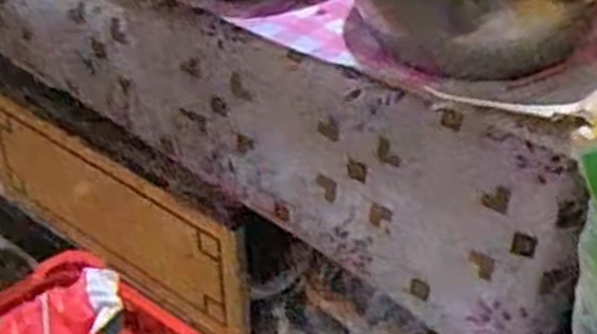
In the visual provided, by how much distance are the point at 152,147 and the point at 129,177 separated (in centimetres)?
8.8

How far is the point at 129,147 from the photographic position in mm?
1082

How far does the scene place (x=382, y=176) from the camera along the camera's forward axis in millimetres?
751

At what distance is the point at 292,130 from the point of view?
2.661 feet

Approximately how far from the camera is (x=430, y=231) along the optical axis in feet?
2.431

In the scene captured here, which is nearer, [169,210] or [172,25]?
[172,25]

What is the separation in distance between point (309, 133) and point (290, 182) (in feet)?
0.213

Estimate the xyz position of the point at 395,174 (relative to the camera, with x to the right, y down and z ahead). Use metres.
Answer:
(0.076, 0.006, 0.740)

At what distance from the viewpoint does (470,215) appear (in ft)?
2.315

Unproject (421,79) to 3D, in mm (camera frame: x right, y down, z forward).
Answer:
(89, -63, 683)

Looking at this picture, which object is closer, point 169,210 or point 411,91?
point 411,91

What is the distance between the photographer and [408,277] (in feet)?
2.531

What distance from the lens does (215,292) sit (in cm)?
108.2

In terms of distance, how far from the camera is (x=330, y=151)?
784mm

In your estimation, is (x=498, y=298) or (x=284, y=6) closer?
(x=498, y=298)

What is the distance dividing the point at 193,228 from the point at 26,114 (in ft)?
1.008

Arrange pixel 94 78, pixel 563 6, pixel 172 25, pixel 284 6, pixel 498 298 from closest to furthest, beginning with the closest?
1. pixel 563 6
2. pixel 498 298
3. pixel 284 6
4. pixel 172 25
5. pixel 94 78

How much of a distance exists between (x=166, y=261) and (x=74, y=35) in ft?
0.967

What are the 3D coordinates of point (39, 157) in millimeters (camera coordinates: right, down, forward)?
(-330, -12, 1244)

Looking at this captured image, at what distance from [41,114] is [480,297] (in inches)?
26.62

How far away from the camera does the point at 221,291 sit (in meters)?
1.072

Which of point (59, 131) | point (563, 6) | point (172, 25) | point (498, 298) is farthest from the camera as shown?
point (59, 131)
